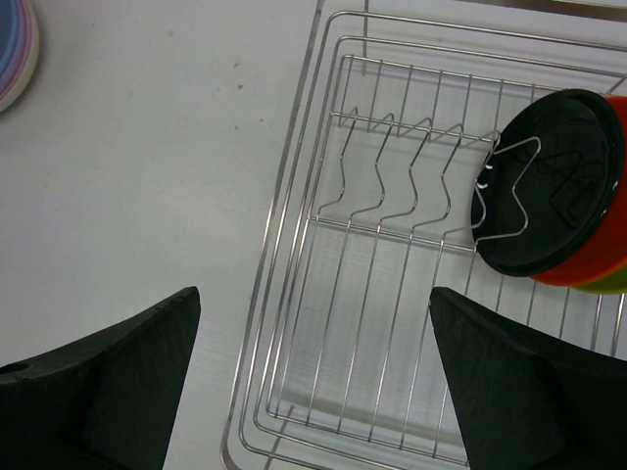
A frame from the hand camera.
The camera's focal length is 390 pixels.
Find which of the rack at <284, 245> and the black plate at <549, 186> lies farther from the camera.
the rack
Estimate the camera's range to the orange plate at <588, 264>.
about 275mm
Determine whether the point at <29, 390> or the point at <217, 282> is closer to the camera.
the point at <29, 390>
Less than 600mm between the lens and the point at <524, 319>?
yes
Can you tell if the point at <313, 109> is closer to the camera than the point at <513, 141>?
no
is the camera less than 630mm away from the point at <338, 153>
yes
